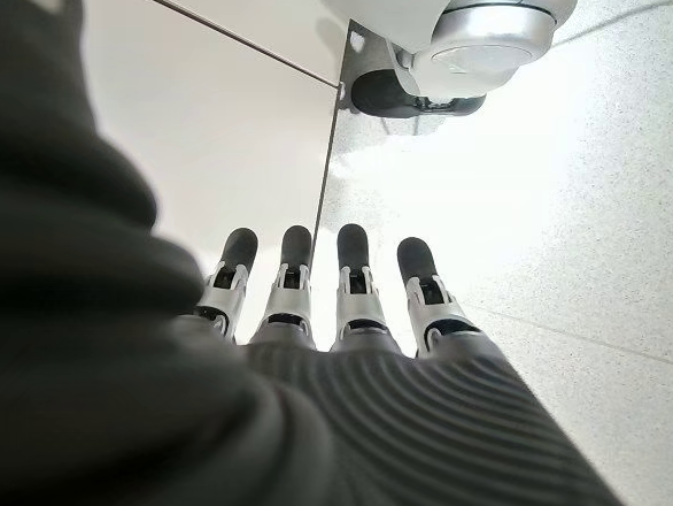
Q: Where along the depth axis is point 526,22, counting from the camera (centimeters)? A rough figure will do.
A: 21 cm.
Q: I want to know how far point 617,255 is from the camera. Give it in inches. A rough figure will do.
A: 21 in.
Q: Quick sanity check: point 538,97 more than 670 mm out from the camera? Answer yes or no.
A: No.
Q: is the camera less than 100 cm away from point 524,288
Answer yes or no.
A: Yes.
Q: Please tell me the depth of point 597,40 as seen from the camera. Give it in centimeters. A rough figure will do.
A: 47 cm.
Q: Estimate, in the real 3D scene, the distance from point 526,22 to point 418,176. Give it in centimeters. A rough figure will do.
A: 36 cm.
